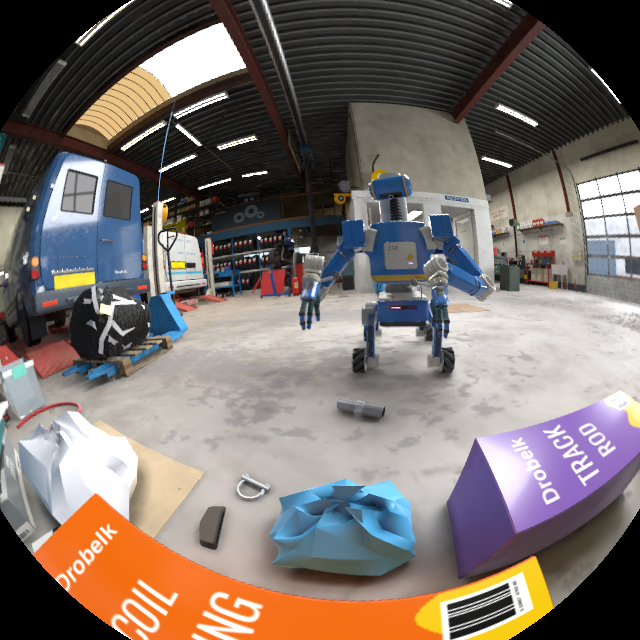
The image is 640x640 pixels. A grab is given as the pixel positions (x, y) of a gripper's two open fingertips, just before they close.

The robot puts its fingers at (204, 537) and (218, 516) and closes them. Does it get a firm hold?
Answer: No

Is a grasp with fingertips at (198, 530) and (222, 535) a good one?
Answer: Yes

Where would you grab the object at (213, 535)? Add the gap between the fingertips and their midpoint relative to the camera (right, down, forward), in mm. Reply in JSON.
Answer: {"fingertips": [[198, 524], [226, 528]], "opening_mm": 65, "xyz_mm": [-222, 425, 281]}

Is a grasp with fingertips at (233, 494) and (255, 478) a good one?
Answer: Yes

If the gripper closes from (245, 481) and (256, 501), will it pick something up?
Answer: No

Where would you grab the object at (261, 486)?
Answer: [[240, 501], [259, 480]]

